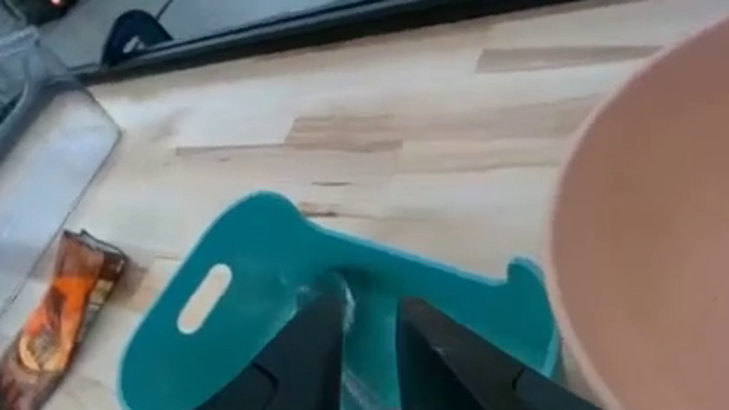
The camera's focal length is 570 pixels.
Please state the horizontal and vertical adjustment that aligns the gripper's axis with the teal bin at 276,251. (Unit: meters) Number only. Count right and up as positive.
(-0.030, -0.048)
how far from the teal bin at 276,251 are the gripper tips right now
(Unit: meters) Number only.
0.153
